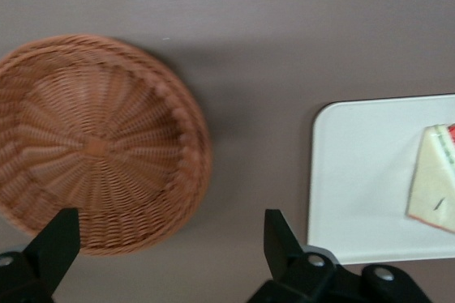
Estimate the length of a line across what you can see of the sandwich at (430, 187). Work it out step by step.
Physical size ~ 13.2 cm
Endpoints: (430, 126), (430, 224)
Size in pixels = 224 - 126 = 98 px
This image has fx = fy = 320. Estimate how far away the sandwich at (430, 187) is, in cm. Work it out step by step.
Depth = focal length * physical size / size in pixels = 320 * 13.2 / 98 = 43.1 cm
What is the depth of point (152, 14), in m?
0.381
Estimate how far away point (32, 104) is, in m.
0.404
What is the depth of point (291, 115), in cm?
42.2
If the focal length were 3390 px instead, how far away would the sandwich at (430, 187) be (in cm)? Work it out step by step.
Depth = focal length * physical size / size in pixels = 3390 * 13.2 / 98 = 456.6 cm
